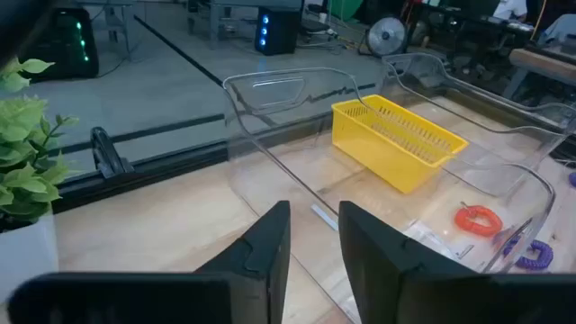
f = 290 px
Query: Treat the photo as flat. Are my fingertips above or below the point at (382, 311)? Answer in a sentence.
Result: The fingertips appear above the point at (382, 311) in the photo.
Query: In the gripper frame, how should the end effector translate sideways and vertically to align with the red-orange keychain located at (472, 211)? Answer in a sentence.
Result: In the end effector's frame, pointing the fingers straight at the red-orange keychain located at (472, 211) calls for a shift of 8.2in to the right and 4.6in down.
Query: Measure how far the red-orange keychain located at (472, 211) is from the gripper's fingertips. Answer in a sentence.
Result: The red-orange keychain located at (472, 211) is located 12.5in from the end effector's fingertips.
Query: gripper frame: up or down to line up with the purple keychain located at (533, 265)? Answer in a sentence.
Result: In the gripper's frame, pointing straight at the purple keychain located at (533, 265) requires the gripper to move down.
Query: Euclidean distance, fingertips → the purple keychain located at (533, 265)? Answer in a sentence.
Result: The straight-line distance between the gripper tips and the purple keychain located at (533, 265) is 12.2in.
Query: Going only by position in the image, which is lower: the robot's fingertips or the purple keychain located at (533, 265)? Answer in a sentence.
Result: The purple keychain located at (533, 265) is lower in the image.
